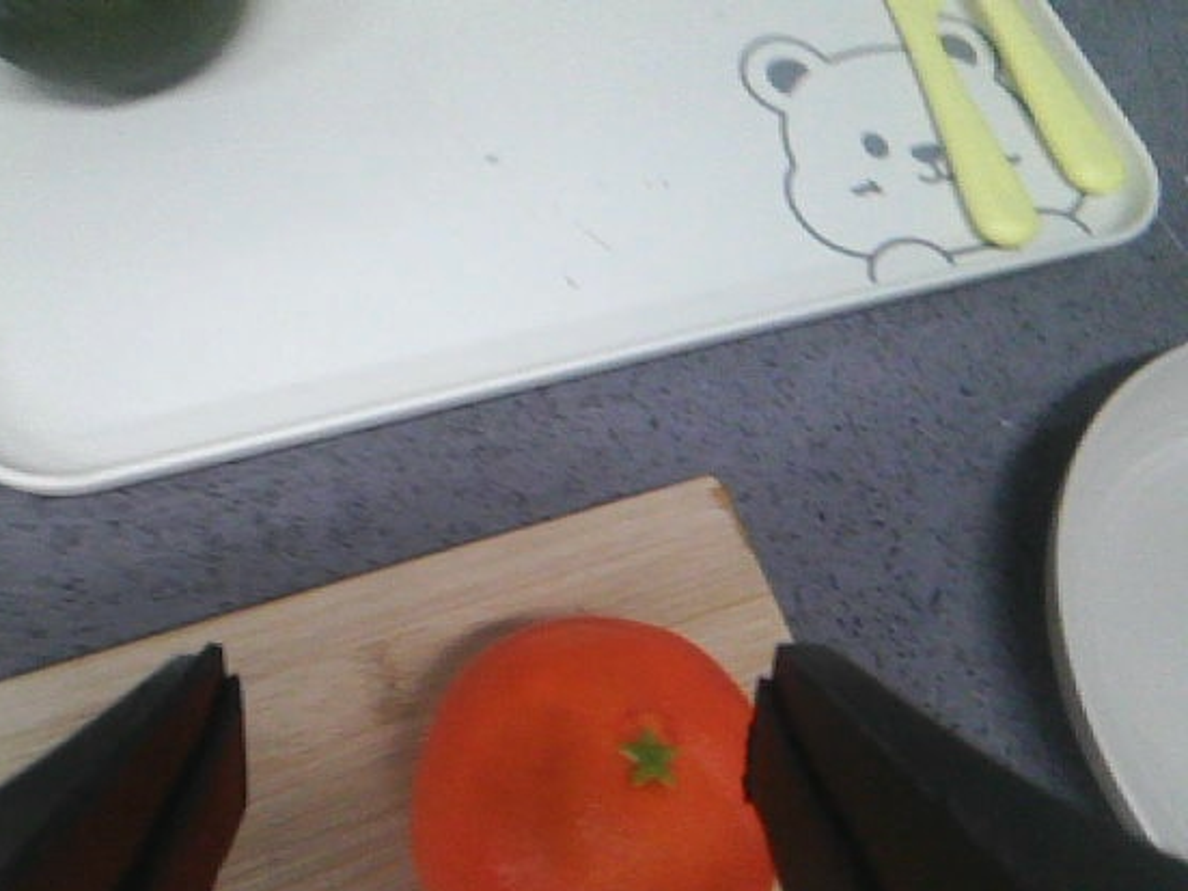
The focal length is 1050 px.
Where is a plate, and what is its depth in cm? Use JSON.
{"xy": [1124, 505], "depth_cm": 30.6}
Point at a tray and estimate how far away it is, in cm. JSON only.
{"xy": [408, 206], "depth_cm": 30.7}
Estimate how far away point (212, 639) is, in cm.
23.4
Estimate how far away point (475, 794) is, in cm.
18.9
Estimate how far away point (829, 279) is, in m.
0.322
